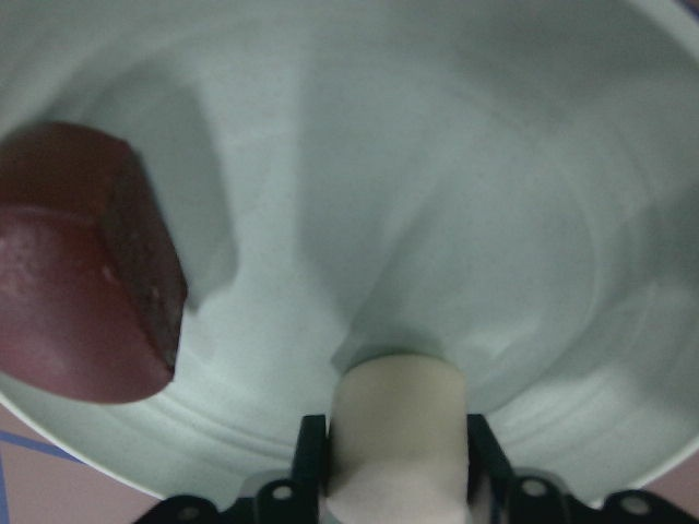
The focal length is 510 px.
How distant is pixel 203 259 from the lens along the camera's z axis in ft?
0.440

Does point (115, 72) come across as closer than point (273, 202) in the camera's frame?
Yes

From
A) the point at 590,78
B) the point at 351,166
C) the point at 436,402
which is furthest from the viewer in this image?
the point at 436,402

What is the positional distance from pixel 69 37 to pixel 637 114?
101 millimetres

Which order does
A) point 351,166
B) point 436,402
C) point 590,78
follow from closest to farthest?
point 590,78, point 351,166, point 436,402

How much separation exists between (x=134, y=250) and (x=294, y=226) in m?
0.037

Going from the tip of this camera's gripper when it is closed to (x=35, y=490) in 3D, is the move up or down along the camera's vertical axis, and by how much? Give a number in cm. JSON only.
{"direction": "down", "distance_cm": 5.7}

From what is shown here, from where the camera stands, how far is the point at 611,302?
0.422 feet

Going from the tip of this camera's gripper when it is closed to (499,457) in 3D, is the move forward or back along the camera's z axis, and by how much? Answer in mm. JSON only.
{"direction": "back", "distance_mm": 33}

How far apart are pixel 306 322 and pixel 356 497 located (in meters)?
0.049

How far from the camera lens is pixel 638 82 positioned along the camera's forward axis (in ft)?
0.266

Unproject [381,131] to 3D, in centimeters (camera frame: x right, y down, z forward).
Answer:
(0.6, -2.7, 10.6)

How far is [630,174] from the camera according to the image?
0.101 metres

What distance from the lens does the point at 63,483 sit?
242 millimetres

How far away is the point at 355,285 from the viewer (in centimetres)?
13.6

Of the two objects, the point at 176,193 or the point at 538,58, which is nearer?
the point at 538,58

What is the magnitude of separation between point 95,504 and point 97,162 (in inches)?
8.89

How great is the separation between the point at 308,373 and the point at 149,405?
5.9cm

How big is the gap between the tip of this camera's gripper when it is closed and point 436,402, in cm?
3.2

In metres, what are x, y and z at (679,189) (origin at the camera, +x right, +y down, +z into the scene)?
(0.062, -0.014, 0.096)

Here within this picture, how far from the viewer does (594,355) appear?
141 millimetres

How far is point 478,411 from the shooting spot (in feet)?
0.550

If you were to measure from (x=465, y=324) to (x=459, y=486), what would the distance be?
0.138 ft

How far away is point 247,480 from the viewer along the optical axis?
0.181 m

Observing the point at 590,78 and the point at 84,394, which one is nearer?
the point at 590,78

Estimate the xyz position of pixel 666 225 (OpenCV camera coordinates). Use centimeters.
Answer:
(6.5, -0.7, 10.5)

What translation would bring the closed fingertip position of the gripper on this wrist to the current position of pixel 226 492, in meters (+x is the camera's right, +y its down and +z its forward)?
(-0.059, 0.027, 0.026)
